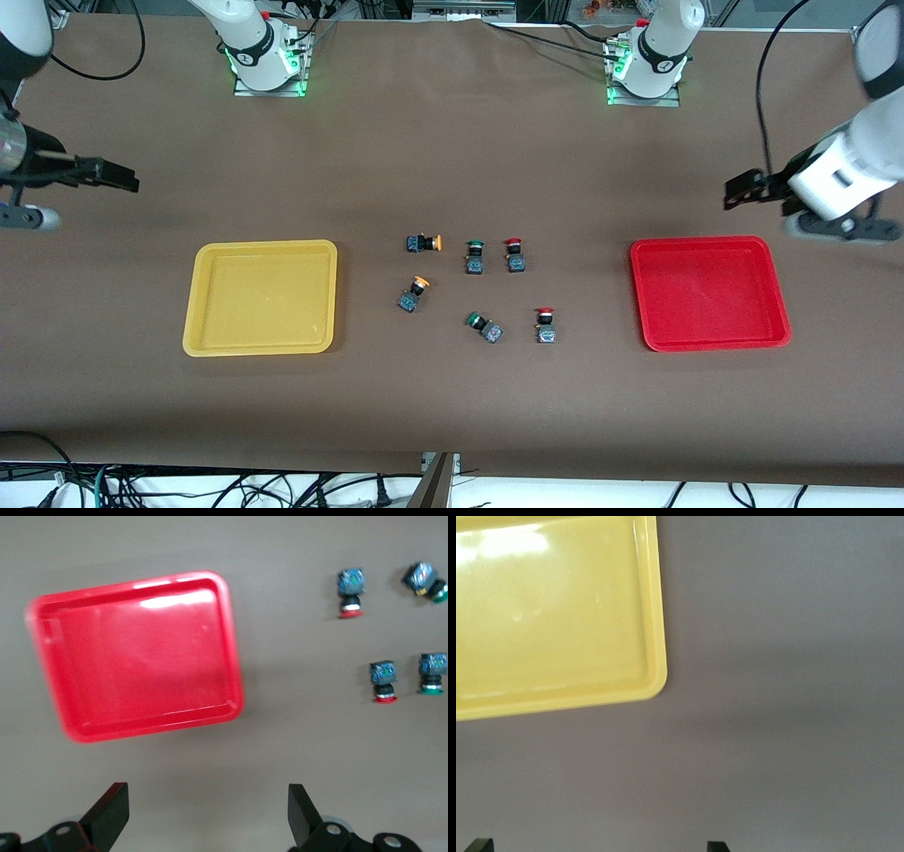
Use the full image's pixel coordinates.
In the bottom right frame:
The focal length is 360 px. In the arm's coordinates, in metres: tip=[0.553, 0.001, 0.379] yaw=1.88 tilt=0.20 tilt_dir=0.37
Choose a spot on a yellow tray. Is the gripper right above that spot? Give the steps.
Yellow tray: pixel (528, 613)
Going straight down, the gripper lands at: (613, 675)
Error right in the picture ≈ -0.114 m
Error up in the picture ≈ 0.090 m
Picture right, in the arm's axes = (cos(yaw), sin(yaw)) = (cos(1.88), sin(1.88)) = (-0.304, 0.953)
Picture up, in the arm's axes = (-sin(yaw), cos(yaw)) = (-0.953, -0.304)
Move = error right · picture right + error up · picture up = -0.114 · (-0.304, 0.953) + 0.090 · (-0.953, -0.304) = (-0.051, -0.136) m
Target = tip + move = (0.553, 0.001) + (-0.051, -0.136) = (0.502, -0.135) m
Distance to move = √((-0.051)² + (-0.136)²) = 0.145 m
Lined up (within 0.02 m)? 0.145 ≥ 0.02, so no
